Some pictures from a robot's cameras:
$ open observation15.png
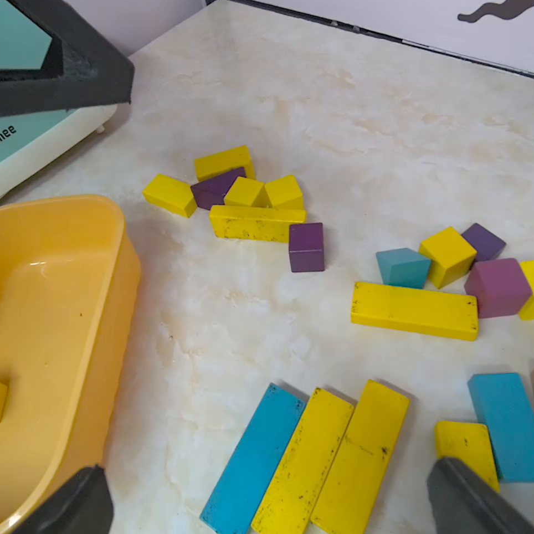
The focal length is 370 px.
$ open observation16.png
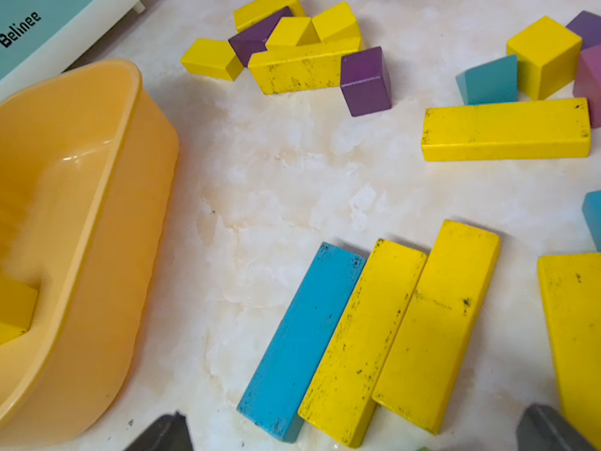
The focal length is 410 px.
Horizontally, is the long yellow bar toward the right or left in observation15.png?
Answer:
right
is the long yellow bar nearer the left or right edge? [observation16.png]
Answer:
right
